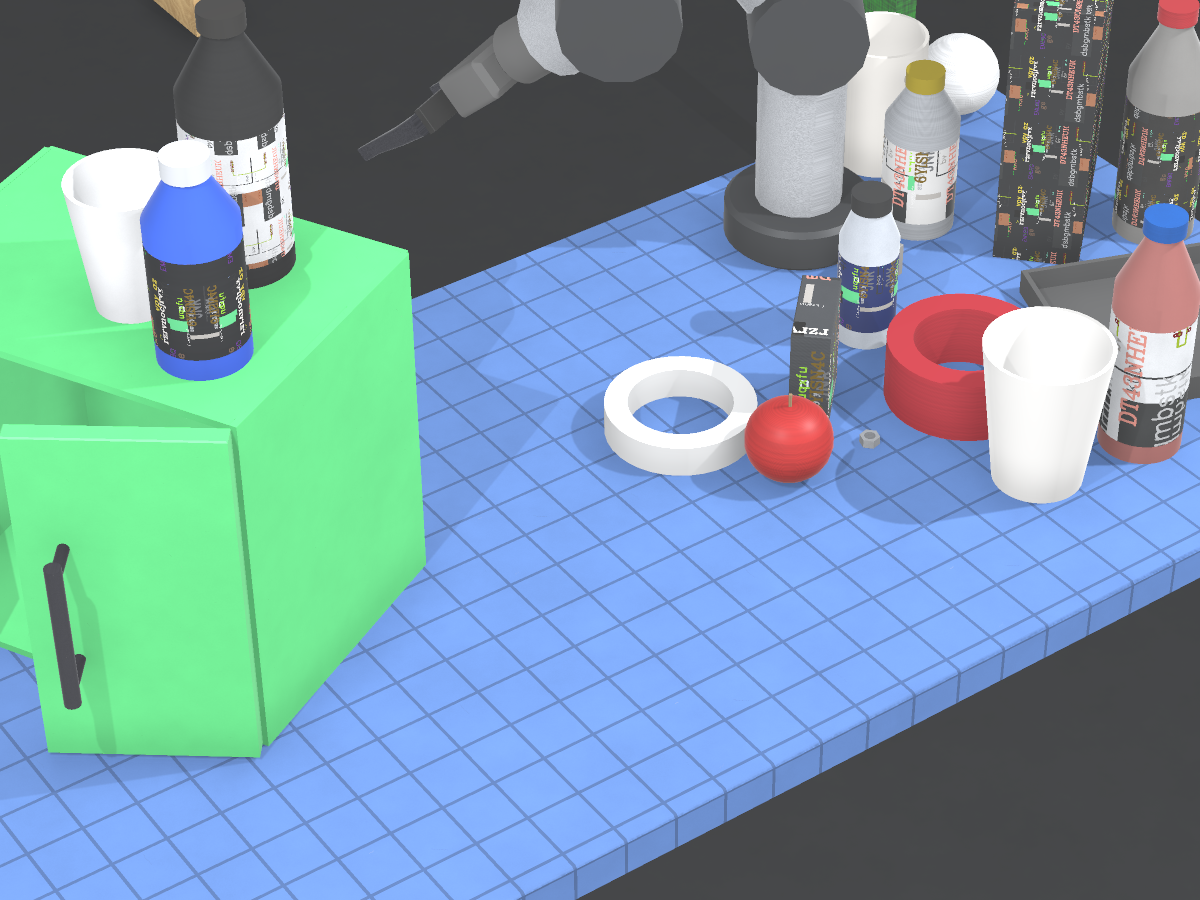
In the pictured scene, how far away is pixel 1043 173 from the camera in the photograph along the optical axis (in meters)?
2.344

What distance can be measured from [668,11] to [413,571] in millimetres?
424

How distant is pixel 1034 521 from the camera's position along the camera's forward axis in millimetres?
2147

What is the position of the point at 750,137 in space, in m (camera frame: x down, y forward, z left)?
(-0.427, 4.254, -0.206)

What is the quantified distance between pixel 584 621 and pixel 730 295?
390mm

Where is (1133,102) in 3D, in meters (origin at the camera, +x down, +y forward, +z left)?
(-0.262, 2.349, -0.403)

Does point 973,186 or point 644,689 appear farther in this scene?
point 973,186

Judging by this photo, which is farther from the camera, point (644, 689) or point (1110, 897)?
point (1110, 897)

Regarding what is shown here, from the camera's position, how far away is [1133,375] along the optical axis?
215.2cm

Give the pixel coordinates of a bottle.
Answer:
(240, 133)

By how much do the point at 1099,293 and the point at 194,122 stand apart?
79.8cm

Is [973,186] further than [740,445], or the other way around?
[973,186]

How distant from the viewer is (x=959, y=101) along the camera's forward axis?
8.291 feet

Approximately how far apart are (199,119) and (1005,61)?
106.25 inches

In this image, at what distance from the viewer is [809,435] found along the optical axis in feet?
7.042

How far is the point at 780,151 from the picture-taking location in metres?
2.351

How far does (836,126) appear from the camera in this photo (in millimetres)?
2345

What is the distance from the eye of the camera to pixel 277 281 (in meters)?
1.936
